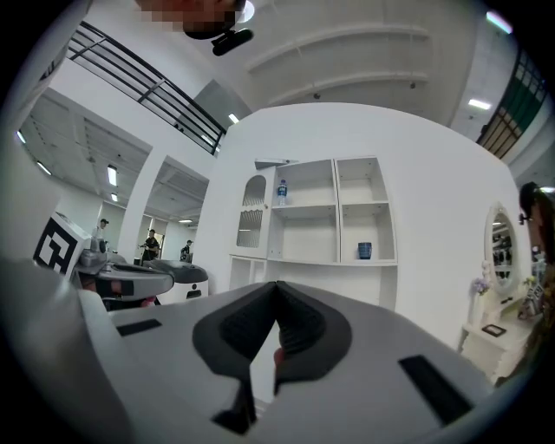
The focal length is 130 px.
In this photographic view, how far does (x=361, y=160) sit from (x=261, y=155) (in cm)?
113.3

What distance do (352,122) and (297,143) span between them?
0.612 metres

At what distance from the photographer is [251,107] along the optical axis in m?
3.084

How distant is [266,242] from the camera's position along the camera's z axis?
2.503 feet

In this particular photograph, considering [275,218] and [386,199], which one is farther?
[275,218]

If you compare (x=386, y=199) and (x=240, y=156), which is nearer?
(x=386, y=199)

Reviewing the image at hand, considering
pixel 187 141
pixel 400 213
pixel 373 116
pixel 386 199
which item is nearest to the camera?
pixel 386 199

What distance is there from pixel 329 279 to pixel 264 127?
203.3cm

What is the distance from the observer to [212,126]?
2.312m

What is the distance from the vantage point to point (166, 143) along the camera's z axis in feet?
4.464

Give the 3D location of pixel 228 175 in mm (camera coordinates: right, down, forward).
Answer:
(-690, -614, 1699)

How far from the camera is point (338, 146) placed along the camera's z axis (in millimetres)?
1029

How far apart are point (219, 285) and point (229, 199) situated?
3.225 feet

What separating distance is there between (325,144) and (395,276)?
3.847ft

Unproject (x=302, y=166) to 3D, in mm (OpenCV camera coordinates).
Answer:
(166, -374, 864)

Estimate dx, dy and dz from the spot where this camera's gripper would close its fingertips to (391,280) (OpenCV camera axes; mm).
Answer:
(593, 262, 408)

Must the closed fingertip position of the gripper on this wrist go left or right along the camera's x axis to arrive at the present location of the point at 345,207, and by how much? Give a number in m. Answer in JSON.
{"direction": "right", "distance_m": 0.390}

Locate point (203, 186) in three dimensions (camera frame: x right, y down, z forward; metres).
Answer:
(-1.475, -0.650, 2.333)

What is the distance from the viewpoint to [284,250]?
0.974 m

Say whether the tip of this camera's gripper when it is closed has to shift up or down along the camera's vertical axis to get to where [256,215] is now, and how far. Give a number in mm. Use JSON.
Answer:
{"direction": "up", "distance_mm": 82}

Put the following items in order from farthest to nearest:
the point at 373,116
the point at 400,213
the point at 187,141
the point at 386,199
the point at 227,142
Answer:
the point at 227,142 > the point at 187,141 > the point at 373,116 > the point at 400,213 > the point at 386,199

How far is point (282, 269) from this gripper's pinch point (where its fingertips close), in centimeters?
91.2

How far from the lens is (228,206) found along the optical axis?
1494mm

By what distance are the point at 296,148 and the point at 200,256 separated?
67.69 inches

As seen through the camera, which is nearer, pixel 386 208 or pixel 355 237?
pixel 386 208

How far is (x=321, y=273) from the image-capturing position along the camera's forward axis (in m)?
0.846

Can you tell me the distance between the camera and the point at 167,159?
1.511 m
